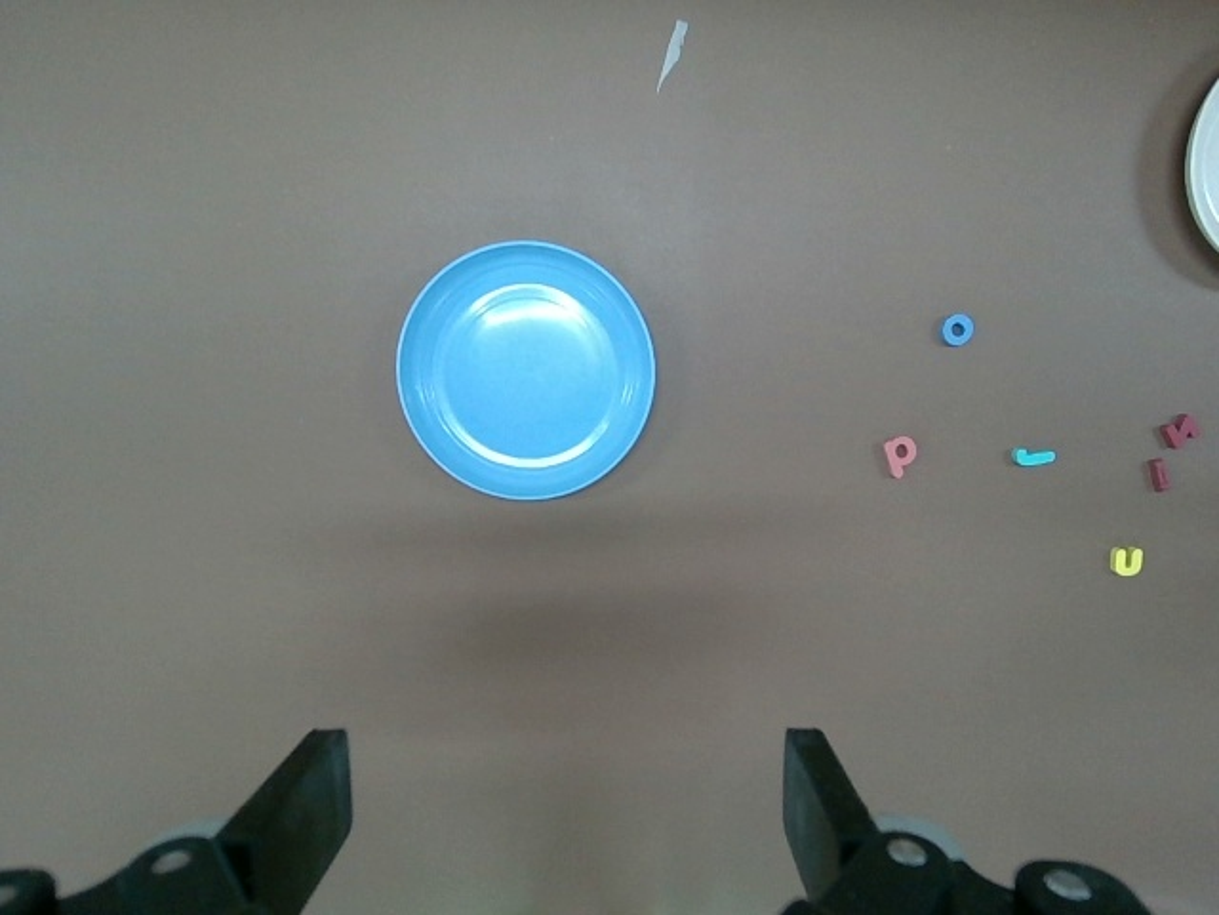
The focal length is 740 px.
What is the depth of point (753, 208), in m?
0.578
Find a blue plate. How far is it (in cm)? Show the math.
Location: (526, 363)
Edge pixels: (525, 241), (525, 498)
Span in the image = 498 - 241 = 257 px
Actual span ~ 19.7 cm
Depth = focal length * actual span / span in the image = 740 * 19.7 / 257 = 56.7 cm
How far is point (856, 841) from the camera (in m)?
0.113
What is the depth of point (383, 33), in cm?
54.9
